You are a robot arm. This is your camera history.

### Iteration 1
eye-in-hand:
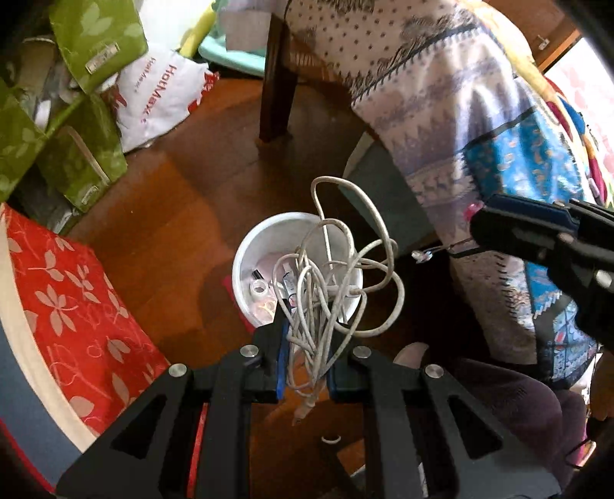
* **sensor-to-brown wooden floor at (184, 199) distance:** 19.8 inches

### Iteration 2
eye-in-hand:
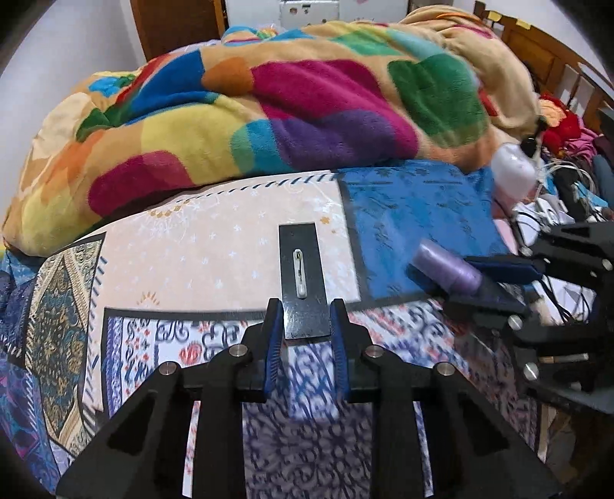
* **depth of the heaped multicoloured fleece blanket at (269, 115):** 8.2 inches
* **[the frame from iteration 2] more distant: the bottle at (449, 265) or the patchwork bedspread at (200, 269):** The patchwork bedspread
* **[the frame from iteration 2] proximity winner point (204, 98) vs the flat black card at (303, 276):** The flat black card at (303, 276)

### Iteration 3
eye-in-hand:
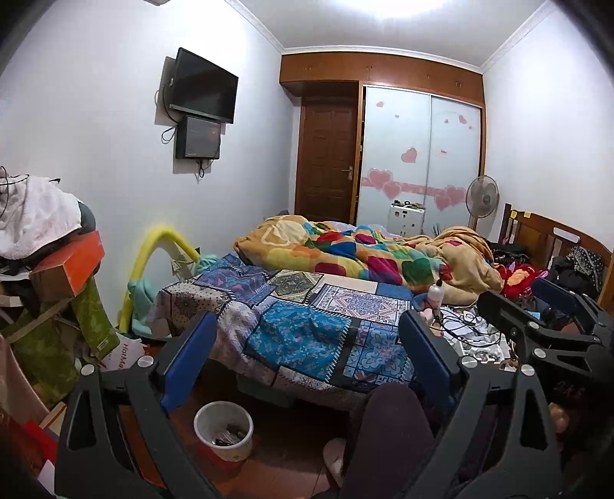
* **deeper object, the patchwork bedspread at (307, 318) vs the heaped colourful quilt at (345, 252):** The heaped colourful quilt
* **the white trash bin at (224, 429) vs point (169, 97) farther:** Point (169, 97)
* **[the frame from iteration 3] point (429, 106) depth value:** 82.0 inches
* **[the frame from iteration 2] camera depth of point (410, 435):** 1.7 inches
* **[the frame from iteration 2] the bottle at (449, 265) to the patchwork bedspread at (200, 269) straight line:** 6.1 inches
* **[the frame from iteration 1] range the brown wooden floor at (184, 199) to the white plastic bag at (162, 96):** 11.8 inches
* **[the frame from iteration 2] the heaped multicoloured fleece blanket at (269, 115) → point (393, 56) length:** 7.3 inches
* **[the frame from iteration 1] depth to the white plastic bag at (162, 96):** 16.9 inches
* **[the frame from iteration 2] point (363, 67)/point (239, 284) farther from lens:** Point (363, 67)
